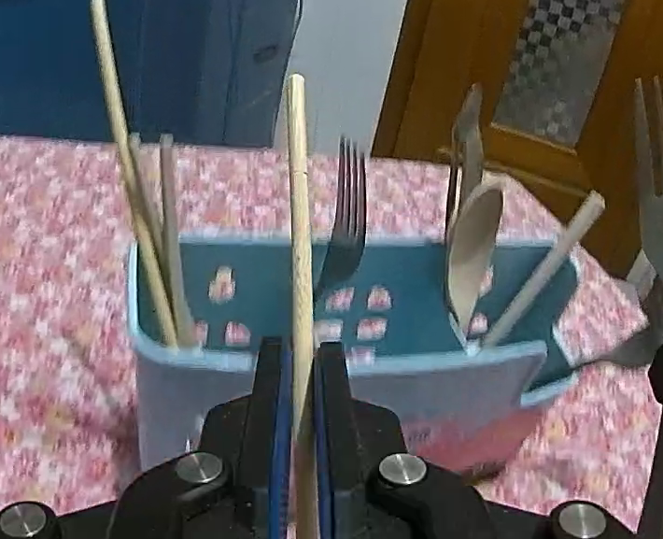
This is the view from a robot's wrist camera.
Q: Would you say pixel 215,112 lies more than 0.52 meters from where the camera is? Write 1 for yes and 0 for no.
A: 1
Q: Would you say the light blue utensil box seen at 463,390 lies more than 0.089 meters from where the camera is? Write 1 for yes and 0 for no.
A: 1
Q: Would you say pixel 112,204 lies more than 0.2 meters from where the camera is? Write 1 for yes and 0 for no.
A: 1
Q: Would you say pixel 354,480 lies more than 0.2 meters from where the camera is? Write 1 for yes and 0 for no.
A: 0
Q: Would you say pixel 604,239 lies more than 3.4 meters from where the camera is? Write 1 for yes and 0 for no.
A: 0
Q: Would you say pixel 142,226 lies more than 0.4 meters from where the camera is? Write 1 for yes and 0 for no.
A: 0
